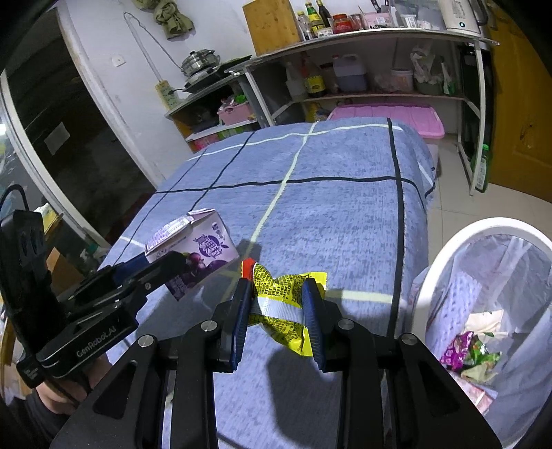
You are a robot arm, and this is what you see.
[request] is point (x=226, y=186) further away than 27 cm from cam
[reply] Yep.
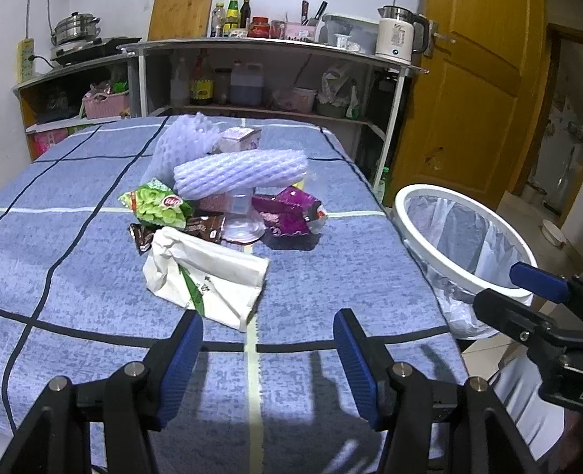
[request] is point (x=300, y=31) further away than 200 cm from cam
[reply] Nope.
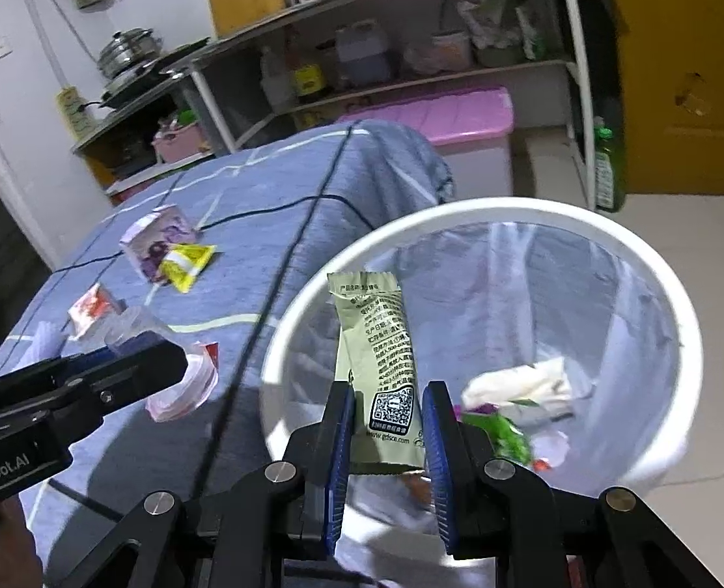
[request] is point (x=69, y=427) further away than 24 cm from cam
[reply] Nope.
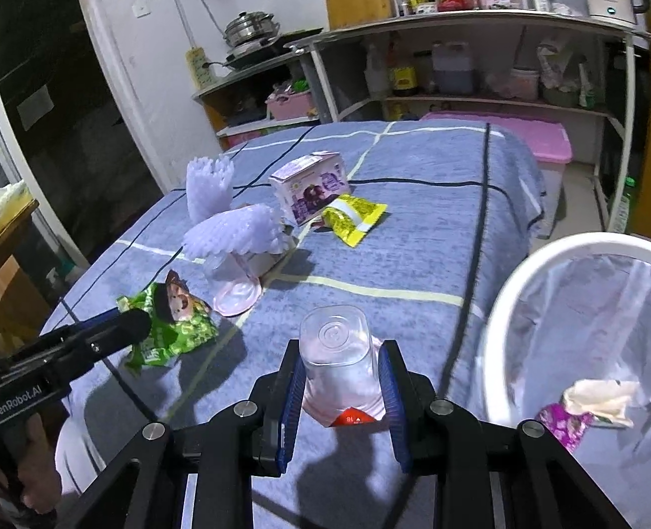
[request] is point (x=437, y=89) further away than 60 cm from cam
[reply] Yep.
